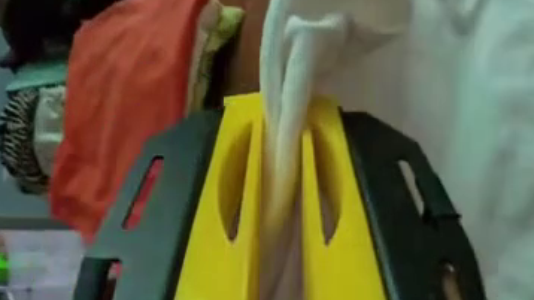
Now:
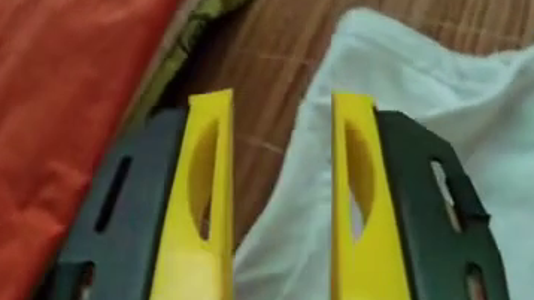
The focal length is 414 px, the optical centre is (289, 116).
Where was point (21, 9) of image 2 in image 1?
[106, 82]
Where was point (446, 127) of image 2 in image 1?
[349, 81]
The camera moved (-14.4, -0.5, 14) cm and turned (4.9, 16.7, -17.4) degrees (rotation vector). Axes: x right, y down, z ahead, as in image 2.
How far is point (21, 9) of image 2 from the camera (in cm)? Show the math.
Match in image 1: (106, 82)
Lens distortion: too large to triangulate
Depth ≈ 35.0 cm
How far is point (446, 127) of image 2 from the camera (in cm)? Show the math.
Match in image 1: (349, 81)
Lens distortion: too large to triangulate
Depth ≈ 23.6 cm
